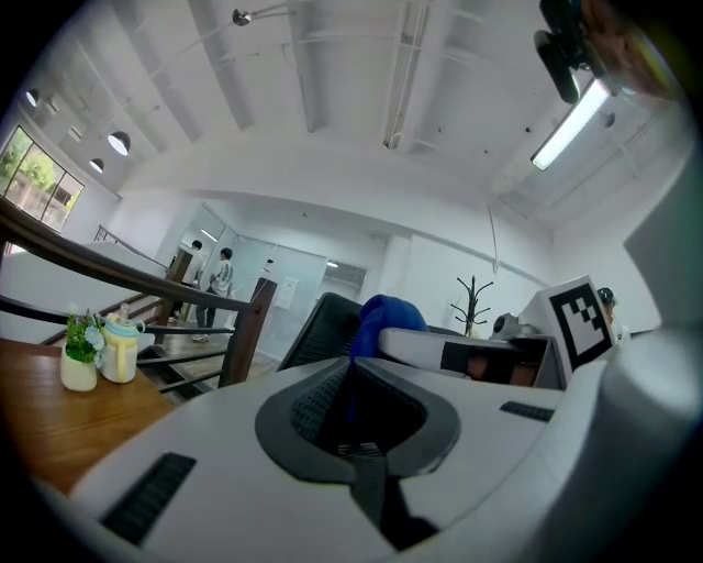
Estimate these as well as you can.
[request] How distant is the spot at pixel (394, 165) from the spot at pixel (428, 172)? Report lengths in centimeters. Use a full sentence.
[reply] From the spot at pixel (428, 172) to the spot at pixel (394, 165) it is 46.4 centimeters.
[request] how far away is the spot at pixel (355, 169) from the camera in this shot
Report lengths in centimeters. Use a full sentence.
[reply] From where the picture was taken, the spot at pixel (355, 169) is about 180.2 centimeters away.
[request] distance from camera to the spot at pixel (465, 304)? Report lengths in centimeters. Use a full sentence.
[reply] The spot at pixel (465, 304) appears at a camera distance of 141.2 centimeters.
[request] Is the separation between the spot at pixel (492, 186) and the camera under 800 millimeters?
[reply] No.
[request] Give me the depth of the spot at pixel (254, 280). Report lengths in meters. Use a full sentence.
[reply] The spot at pixel (254, 280) appears at a camera distance of 3.418 meters.
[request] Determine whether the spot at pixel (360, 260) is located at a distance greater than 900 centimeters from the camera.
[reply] No.
